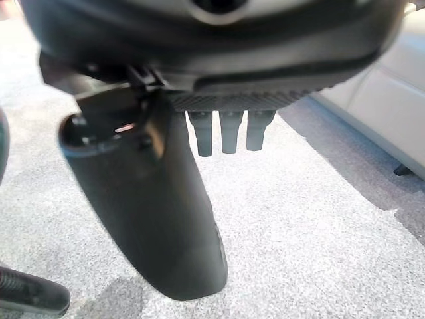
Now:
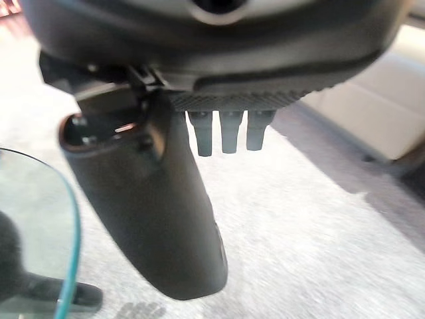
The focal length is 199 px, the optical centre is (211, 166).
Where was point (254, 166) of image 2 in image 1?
[267, 165]
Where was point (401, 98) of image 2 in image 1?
out of view
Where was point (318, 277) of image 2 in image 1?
[339, 307]
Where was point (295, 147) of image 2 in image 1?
[316, 150]
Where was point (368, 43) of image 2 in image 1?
on the gripper
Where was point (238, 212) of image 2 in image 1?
[245, 215]
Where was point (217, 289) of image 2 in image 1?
on the gripper
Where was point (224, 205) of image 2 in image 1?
[228, 204]
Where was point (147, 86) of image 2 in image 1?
on the gripper
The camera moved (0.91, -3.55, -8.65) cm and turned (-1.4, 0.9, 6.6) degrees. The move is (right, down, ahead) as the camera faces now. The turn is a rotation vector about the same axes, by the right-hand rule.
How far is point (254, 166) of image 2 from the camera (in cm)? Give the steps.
Match in image 1: (267, 165)
Lens distortion: small
Corrected for the turn = (267, 165) rotated by (1.4, -0.9, -6.6) degrees = (263, 154)
Disparity in y = 154 - 166 = -12 px
Pixels from centre = 154 - 166 = -12 px
Depth = (focal length * move down - pixels from centre * move ahead) / disparity = (199 * (-3.55) - (-12) * (-8.65)) / (-12) = (-706.45 - 103.8) / (-12) = -810.25 / (-12) = 67.5 cm
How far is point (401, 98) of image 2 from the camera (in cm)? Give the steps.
Match in image 1: out of view, so can't triangulate
Depth ≈ 45.6 cm
